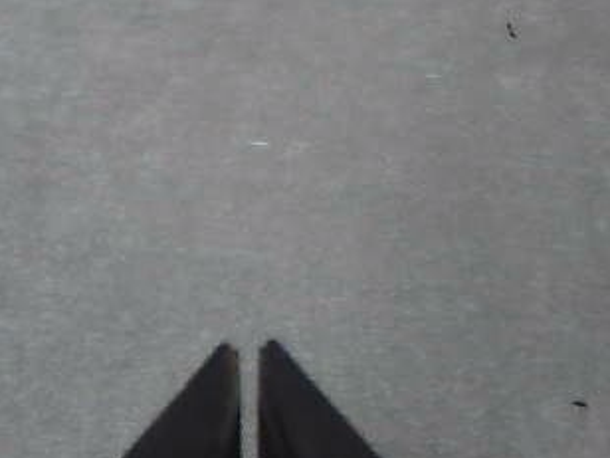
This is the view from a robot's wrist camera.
Let me know the depth of point [573, 232].
Its depth is about 0.335 m.
What distance separates point [98, 100] from the camera?
Looks like 0.396 m.
Need the farther of point [0, 74] and point [519, 375] from the camera.
Probably point [0, 74].
Which of these two is further from the camera: point [201, 393], point [496, 389]?
point [496, 389]
i need the depth for point [589, 276]
0.316 m or so.
If I drew a straight line from point [573, 232] to point [0, 74], how long would it be?
About 0.262 m apart.
